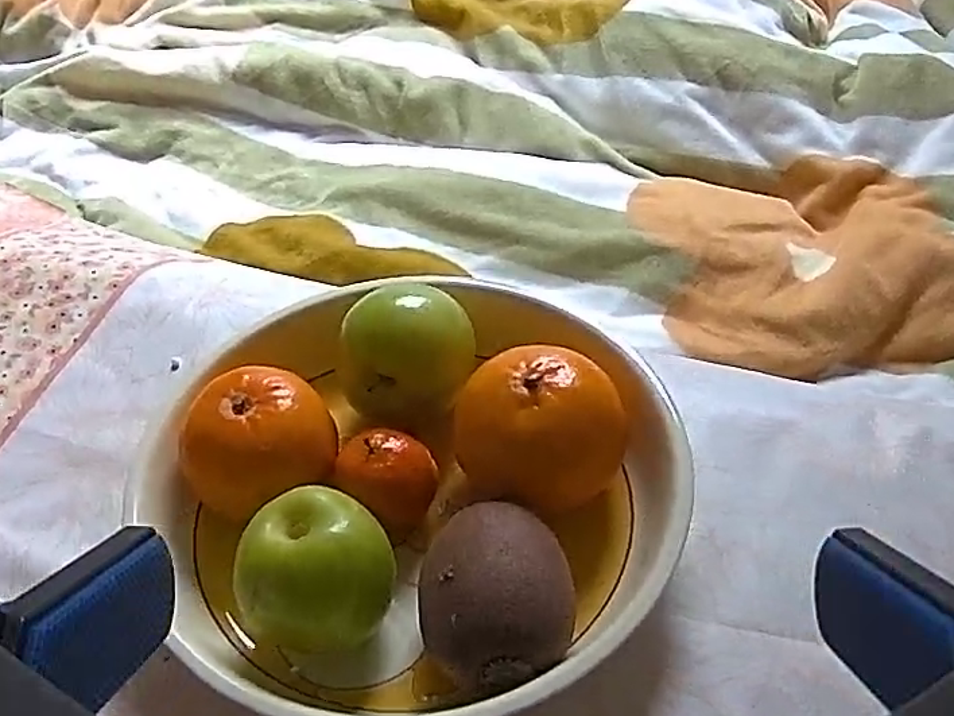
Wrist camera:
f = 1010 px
Suppose the image is mirrored top-to-bottom; is the kiwi then positioned lower in it than the tangerine at <542, 422>?
A) yes
B) no
B

If the picture were flipped upside down, would the tangerine at <542, 422> be below the kiwi?
A) no
B) yes
B

